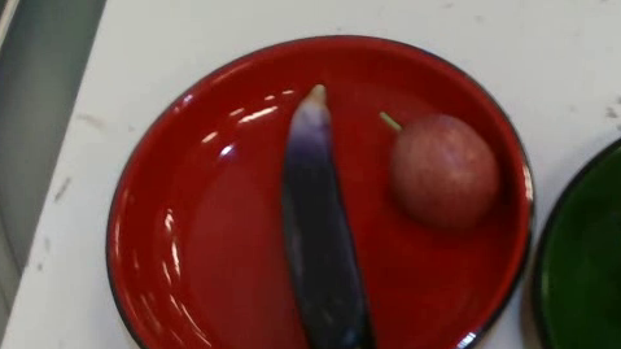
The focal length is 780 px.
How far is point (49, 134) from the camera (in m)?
0.789
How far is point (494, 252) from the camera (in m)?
0.437
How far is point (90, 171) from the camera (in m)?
0.518
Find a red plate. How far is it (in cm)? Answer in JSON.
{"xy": [204, 296], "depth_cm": 46.1}
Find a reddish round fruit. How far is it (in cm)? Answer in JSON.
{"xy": [445, 182], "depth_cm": 41.5}
